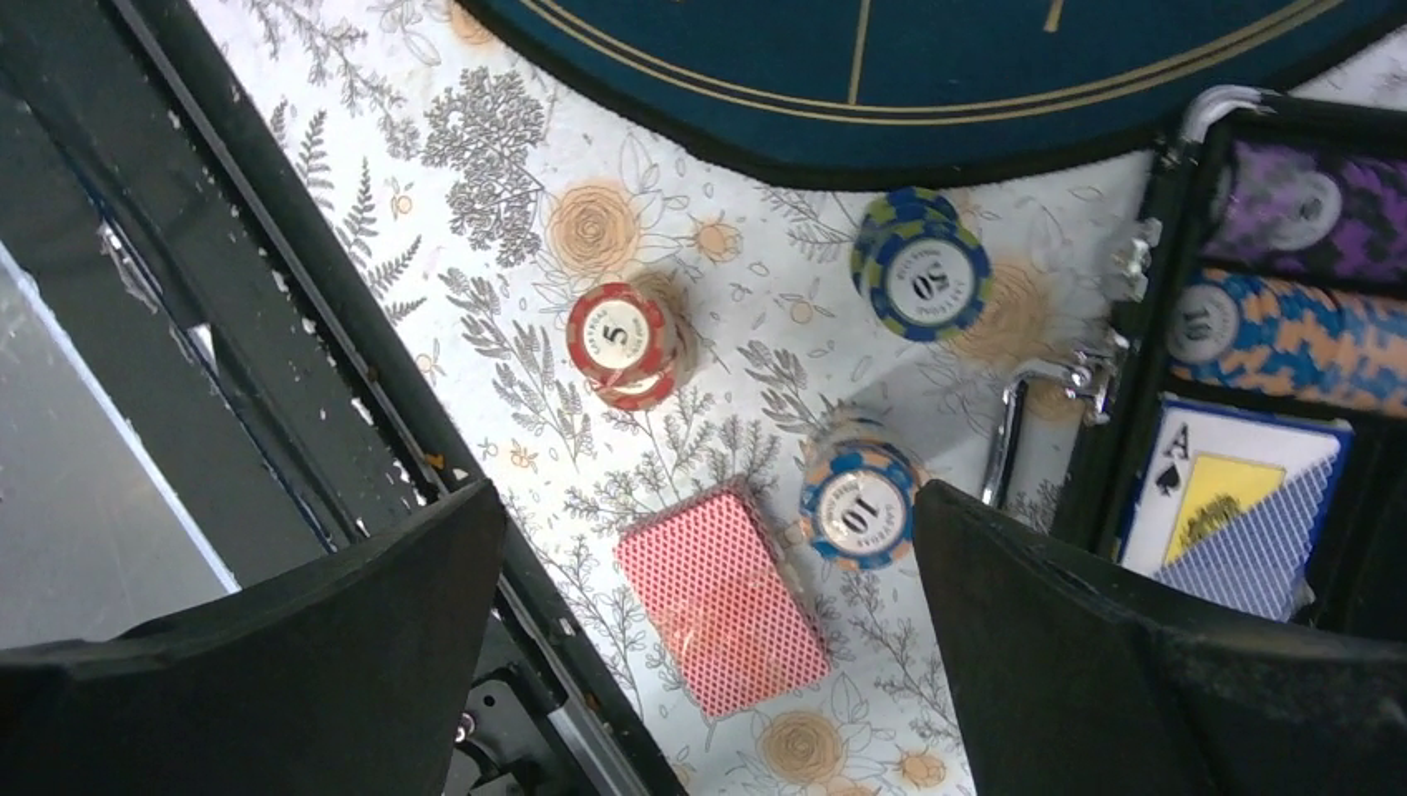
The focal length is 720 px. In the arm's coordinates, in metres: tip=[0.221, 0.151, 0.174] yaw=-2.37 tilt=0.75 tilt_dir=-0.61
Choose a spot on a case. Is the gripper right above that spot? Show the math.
Case: pixel (1110, 372)
Where the gripper would land: (777, 392)
Gap right in the picture: about 0.122 m
Gap up in the picture: about 0.014 m
Picture right, in the arm's axes = (cos(yaw), sin(yaw)) = (cos(-2.37), sin(-2.37)) = (-0.717, -0.697)
Picture up, in the arm's axes = (-sin(yaw), cos(yaw)) = (0.697, -0.717)
Move = gap right * picture right + gap up * picture up = 0.122 * (-0.717, -0.697) + 0.014 * (0.697, -0.717) = (-0.078, -0.095) m
Goal = tip + move = (0.221, 0.151) + (-0.078, -0.095) = (0.143, 0.056) m
Distance to move = sqrt((-0.078)^2 + (-0.095)^2) = 0.123 m
Lined up (within 0.02 m)? 0.123 >= 0.02, so no
